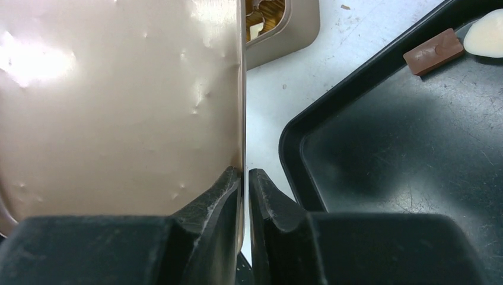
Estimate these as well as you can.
### How wide is the chocolate at column 441, row 48, for grasping purposes?
around 1 inch

### Along the viewing direction, how far away is the chocolate at column 441, row 48?
around 8 inches

### Say the depth of the black tray at column 392, row 145.
around 9 inches

